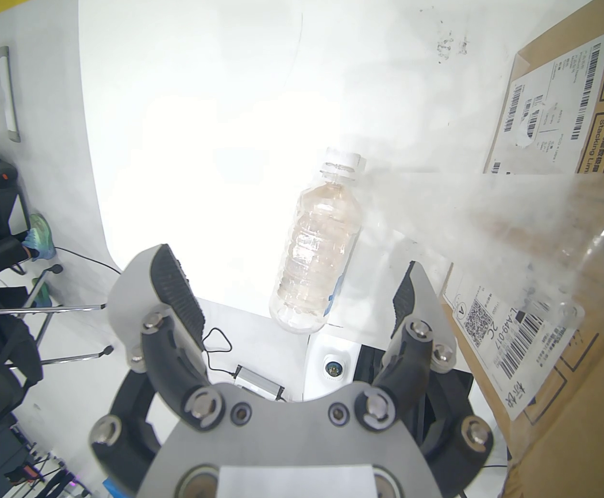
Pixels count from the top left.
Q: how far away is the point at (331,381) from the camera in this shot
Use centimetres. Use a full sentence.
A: The camera sees the point at (331,381) at a depth of 64.8 centimetres.
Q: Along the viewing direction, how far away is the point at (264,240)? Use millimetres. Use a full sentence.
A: The camera sees the point at (264,240) at a depth of 277 millimetres.
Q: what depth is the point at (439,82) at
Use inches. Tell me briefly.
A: The depth of the point at (439,82) is 7.4 inches.
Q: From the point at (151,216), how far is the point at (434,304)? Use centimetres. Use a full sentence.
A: A straight line from the point at (151,216) to the point at (434,304) would be 34.0 centimetres long.
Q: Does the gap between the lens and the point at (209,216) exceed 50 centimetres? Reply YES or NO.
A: NO
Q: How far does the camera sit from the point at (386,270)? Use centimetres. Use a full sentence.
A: The camera sees the point at (386,270) at a depth of 25.6 centimetres.
